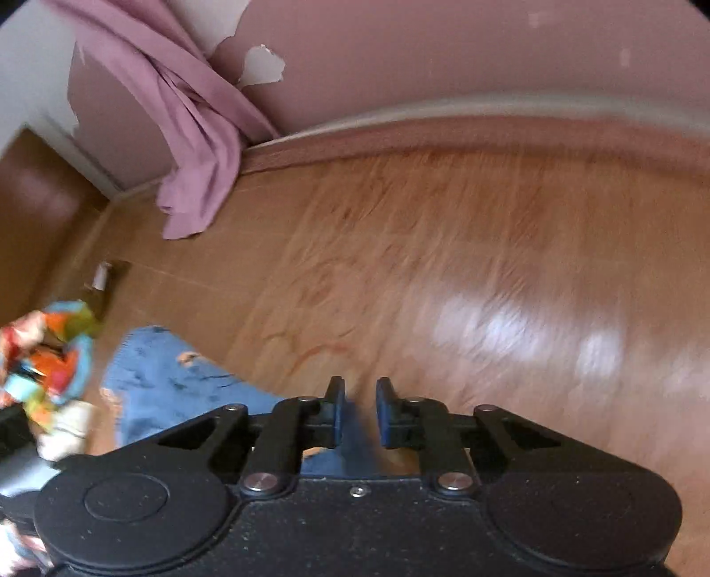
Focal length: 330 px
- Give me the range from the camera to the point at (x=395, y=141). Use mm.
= 289
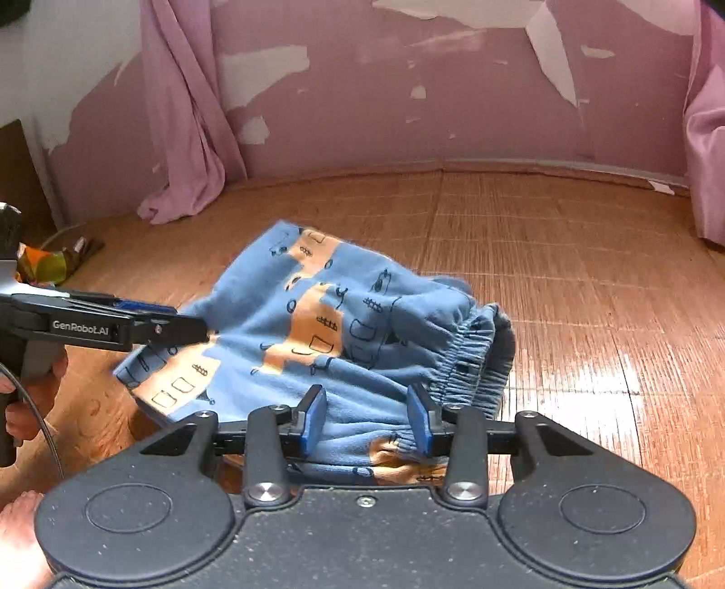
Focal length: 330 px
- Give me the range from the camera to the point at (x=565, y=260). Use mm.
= 272
